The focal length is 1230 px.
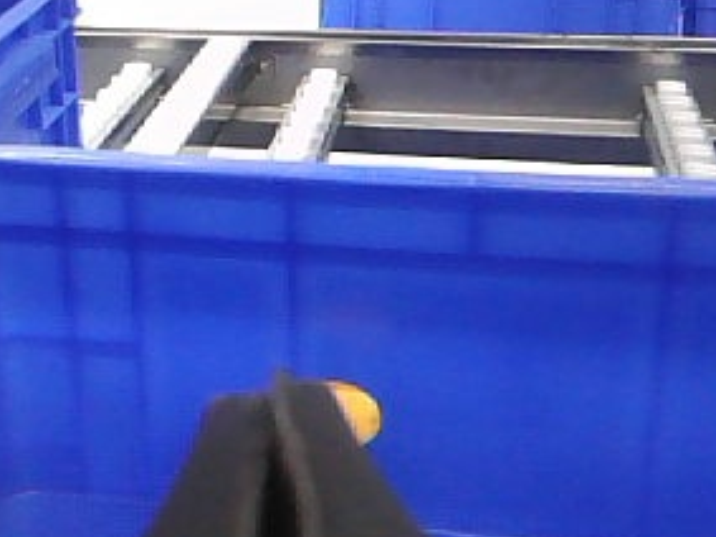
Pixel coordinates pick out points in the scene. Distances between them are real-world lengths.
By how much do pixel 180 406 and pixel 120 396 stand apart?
0.082 feet

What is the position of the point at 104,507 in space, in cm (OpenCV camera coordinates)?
(-10.4, 9.8, 51.5)

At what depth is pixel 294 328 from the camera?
1.548 ft

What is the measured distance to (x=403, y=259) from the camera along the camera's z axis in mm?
453

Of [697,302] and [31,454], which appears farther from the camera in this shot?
[31,454]

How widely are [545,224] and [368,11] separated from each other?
806mm

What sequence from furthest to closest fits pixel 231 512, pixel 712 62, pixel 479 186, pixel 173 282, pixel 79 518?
pixel 712 62
pixel 79 518
pixel 173 282
pixel 479 186
pixel 231 512

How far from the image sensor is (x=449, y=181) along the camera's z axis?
43.9cm

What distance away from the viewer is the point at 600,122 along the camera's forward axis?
40.95 inches

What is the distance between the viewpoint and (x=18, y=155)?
458 millimetres

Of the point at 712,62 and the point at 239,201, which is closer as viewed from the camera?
the point at 239,201

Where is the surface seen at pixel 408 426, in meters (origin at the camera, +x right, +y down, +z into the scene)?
(0.019, 0.060, 0.486)

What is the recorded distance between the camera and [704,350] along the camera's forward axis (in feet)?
1.494

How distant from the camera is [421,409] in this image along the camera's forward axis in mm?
481

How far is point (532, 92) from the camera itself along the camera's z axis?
1035 mm

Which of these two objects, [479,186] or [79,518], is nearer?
[479,186]

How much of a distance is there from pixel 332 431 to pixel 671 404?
380mm

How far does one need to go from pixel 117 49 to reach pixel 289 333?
649 mm

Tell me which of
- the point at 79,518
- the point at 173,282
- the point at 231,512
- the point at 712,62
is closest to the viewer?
the point at 231,512

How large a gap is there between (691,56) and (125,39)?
0.468 metres

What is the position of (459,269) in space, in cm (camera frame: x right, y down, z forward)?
(3.6, 0.0, 45.2)

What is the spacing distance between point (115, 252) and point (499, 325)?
0.146 meters

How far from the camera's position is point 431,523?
505 millimetres
